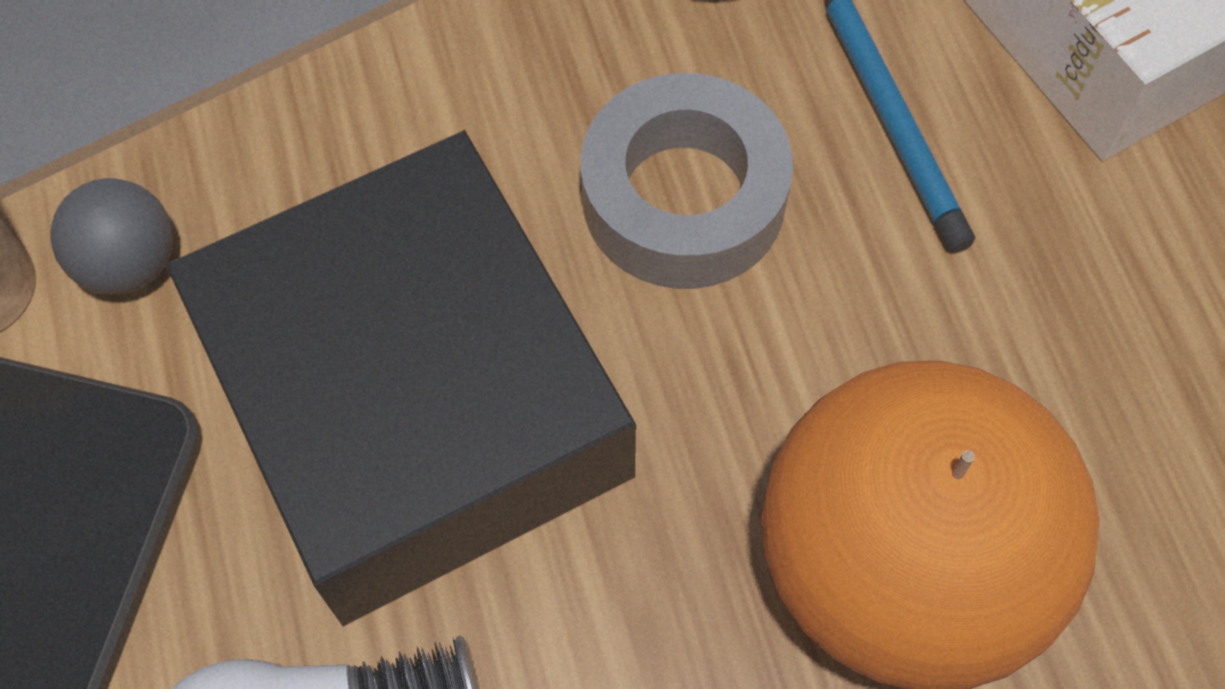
What's the z-distance of the box at column 405, row 375 from the camera? No need to be exact. Reply in plain English.
The distance between the lens and the box at column 405, row 375 is 34 centimeters.

Report the depth value at the ball at column 111, row 236. No need to be exact. Reply in plain English.
The ball at column 111, row 236 has a depth from the camera of 37 centimeters.

what is the distance from camera to the spot at pixel column 1213, row 441 minus the distance to the spot at pixel column 896, row 630
No need to be exact. Reply in plain English.
From the viewpoint, the spot at pixel column 1213, row 441 is farther than the spot at pixel column 896, row 630 by approximately 7 centimeters.

Depth to the spot at pixel column 1212, row 34, please. No need to be exact. Reply in plain English.
The spot at pixel column 1212, row 34 is at a depth of 38 centimeters.

